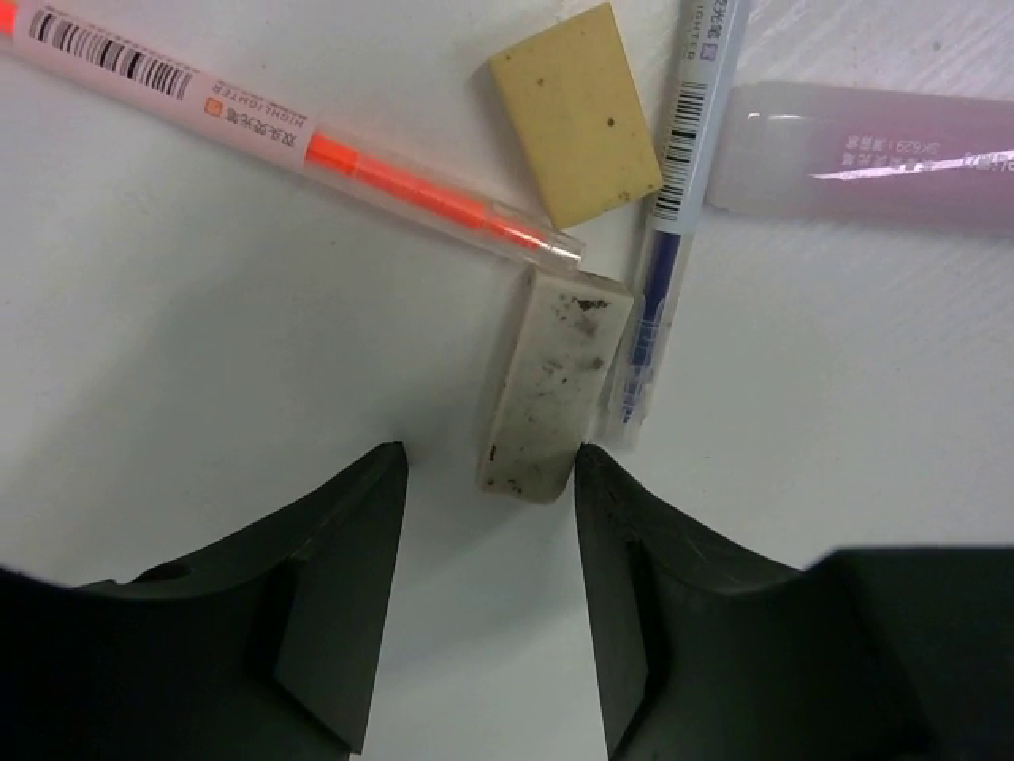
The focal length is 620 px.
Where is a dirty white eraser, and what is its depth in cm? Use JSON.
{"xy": [575, 313], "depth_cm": 12.9}
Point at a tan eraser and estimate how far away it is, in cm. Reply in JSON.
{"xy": [564, 83], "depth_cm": 10.9}
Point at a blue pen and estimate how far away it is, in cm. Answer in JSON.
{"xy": [713, 24], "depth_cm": 10.8}
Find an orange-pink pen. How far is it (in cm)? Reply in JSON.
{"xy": [75, 48], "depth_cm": 10.5}
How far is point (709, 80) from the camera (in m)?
0.112
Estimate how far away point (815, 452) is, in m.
0.154
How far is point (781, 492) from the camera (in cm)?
15.9
